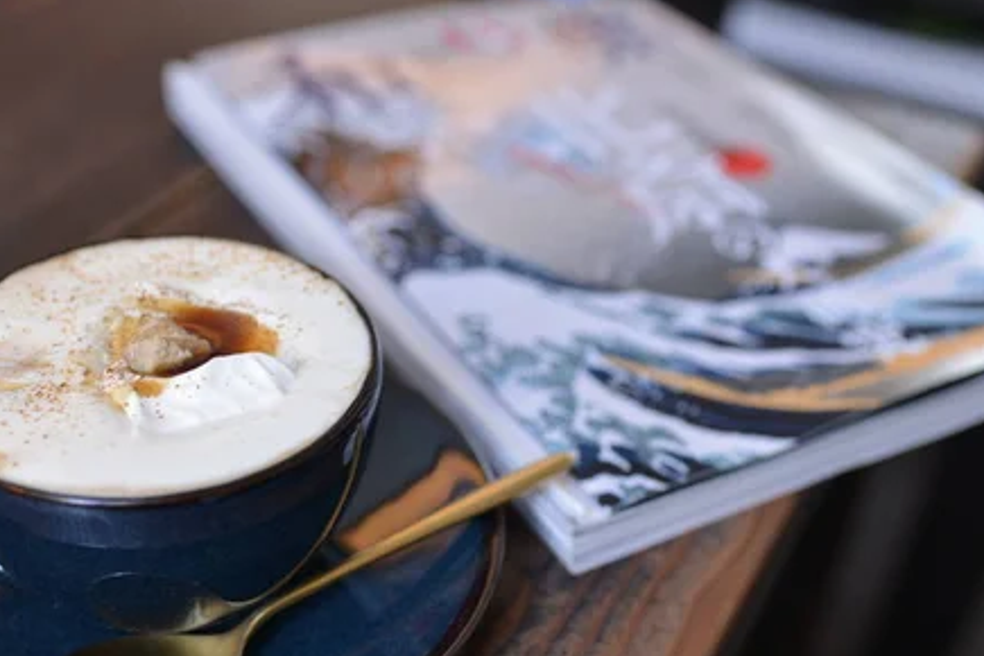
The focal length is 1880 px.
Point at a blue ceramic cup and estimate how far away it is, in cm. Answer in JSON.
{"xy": [105, 528], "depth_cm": 36.5}
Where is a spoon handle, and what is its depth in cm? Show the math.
Location: (426, 528)
Opposite edges: (247, 625), (573, 453)
Size in pixels = √((573 - 247)² + (625 - 453)²) = 369 px
True size ≈ 8.3 cm
Depth = focal length · true size / size in pixels = 1880 · 8.3 / 369 = 42.3 cm
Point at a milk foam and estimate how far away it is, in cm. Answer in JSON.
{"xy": [114, 415], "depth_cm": 38.1}
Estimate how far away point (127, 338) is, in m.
0.401
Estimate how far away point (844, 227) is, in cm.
55.3
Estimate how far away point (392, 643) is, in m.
0.402
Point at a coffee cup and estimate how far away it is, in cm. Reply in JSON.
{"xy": [127, 424], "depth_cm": 37.9}
